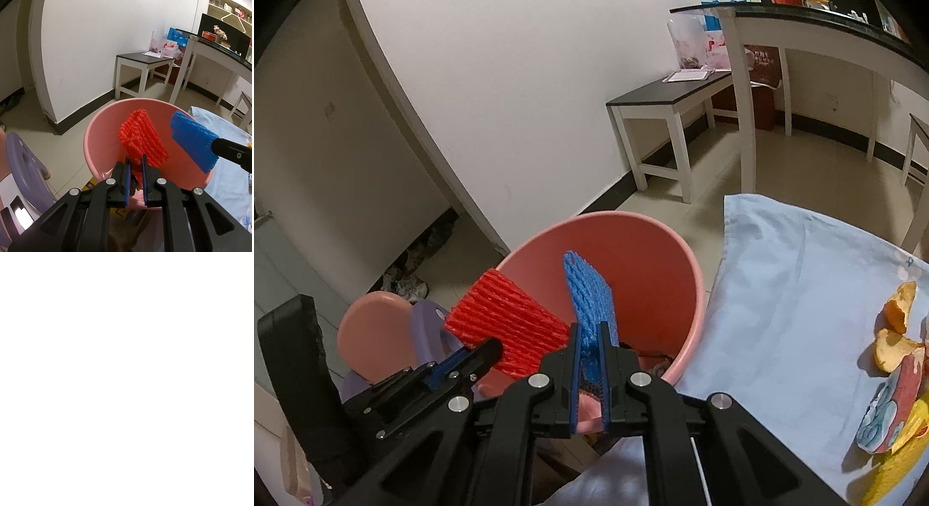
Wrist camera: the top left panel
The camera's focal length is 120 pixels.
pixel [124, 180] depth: 3.2 inches.
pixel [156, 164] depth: 5.6 inches.
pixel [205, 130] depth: 4.8 inches.
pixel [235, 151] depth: 3.0 inches.
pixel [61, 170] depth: 23.9 inches.
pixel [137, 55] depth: 38.3 inches.
